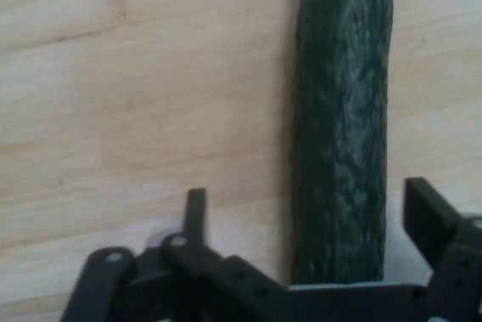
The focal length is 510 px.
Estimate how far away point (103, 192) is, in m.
0.238
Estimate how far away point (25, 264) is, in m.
0.236
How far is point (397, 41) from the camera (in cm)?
23.0
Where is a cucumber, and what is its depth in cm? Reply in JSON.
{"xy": [339, 98], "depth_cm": 19.3}
